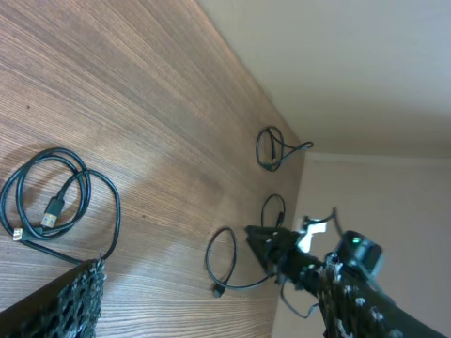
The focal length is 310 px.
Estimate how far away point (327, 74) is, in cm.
63.7
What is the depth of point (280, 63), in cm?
64.4
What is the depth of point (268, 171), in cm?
82.6
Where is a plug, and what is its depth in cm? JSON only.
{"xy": [53, 210], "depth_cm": 32.7}
